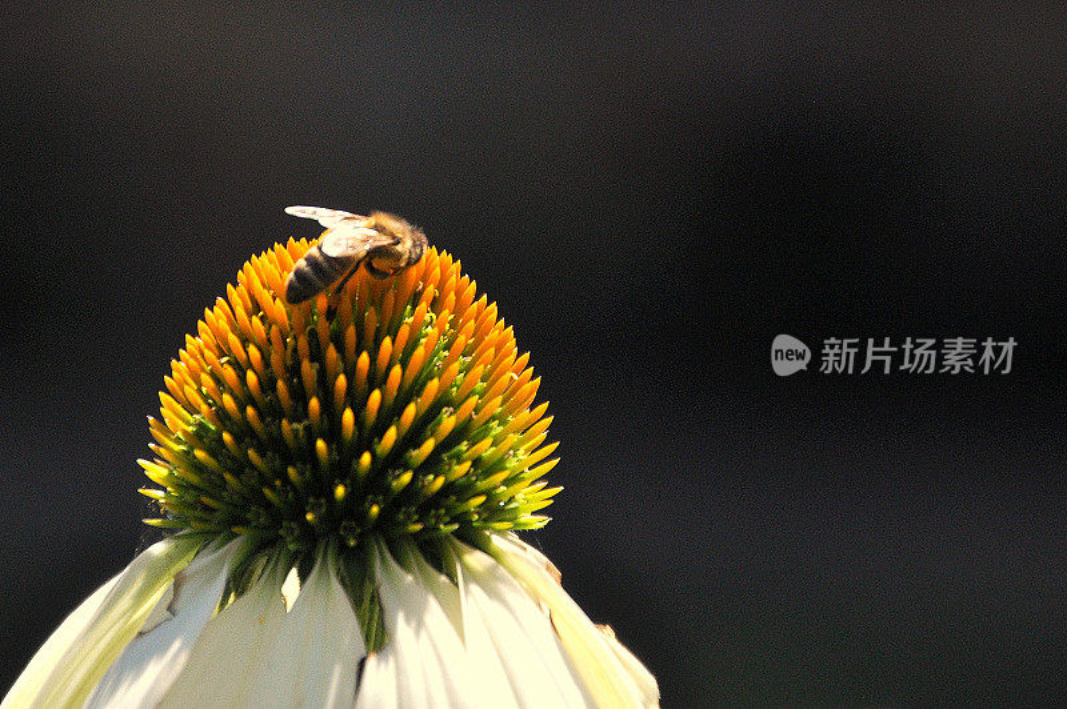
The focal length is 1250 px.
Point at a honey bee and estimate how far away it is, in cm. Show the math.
Position in the image: (352, 249)
Edges: (286, 280), (422, 231)
Span in pixels = sqrt((422 - 286)^2 + (280 - 231)^2) = 145 px
Real span ≈ 1.3 cm
Distance = focal length * real span / span in pixels = 1250 * 1.3 / 145 = 11.2 cm
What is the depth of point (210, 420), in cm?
11.2
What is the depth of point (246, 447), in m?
0.110
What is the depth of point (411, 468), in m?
0.110
